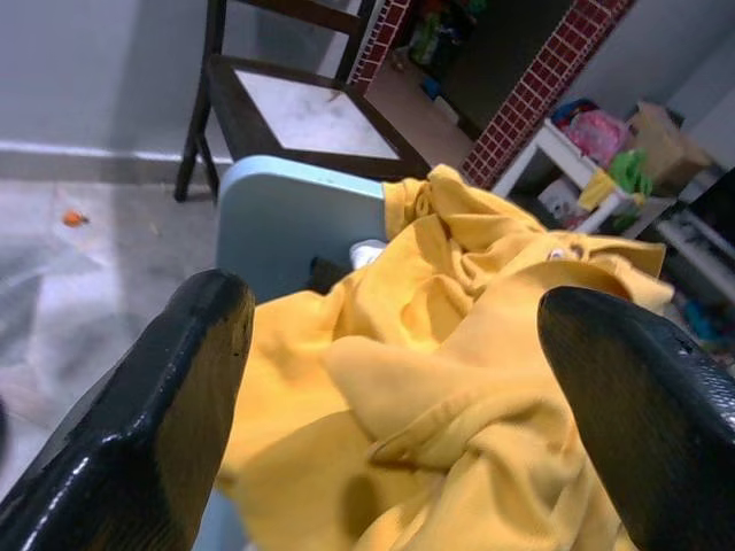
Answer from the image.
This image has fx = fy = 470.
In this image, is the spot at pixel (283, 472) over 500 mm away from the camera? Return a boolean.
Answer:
false
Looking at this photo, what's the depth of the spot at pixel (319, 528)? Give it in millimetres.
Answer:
194 mm
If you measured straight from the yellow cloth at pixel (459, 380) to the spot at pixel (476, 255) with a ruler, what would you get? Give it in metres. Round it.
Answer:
0.18 m
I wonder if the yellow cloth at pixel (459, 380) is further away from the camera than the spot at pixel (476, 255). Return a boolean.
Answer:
false
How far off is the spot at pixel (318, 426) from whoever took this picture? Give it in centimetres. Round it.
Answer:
21 cm
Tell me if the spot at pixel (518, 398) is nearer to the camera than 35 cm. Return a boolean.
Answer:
true
